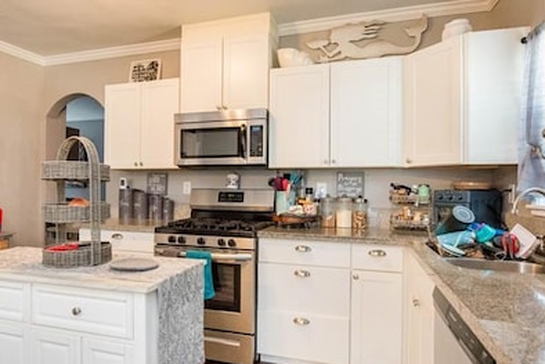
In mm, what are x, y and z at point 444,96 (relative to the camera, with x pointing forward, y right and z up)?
(2410, 1060, 534)

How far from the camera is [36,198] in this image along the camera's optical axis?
3770 millimetres

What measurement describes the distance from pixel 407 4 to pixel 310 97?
0.99 metres

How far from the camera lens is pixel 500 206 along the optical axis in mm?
2542

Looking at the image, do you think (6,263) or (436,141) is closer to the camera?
(6,263)

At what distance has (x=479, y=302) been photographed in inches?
43.9

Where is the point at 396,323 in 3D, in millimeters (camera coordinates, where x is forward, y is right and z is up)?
(2344, 750, -869)

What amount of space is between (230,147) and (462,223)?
1.66 meters

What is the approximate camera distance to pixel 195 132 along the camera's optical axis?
2.99 meters

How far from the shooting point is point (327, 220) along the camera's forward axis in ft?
10.0

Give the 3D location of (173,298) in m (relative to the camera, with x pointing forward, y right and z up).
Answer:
(1.38, -0.38, -0.44)

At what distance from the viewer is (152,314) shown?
128 cm

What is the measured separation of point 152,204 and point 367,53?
226cm

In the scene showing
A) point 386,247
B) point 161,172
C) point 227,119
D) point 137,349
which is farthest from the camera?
point 161,172

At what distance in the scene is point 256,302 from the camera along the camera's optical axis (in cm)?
257

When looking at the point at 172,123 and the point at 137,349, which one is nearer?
the point at 137,349

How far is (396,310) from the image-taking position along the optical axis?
2345 millimetres

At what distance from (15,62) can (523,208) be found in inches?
174

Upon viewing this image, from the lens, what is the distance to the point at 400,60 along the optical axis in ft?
8.83

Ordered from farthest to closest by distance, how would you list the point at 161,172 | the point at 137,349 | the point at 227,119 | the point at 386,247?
the point at 161,172, the point at 227,119, the point at 386,247, the point at 137,349

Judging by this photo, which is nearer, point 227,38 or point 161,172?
point 227,38

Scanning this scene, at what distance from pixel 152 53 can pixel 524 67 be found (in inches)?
117

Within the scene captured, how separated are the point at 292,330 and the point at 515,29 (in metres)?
2.27
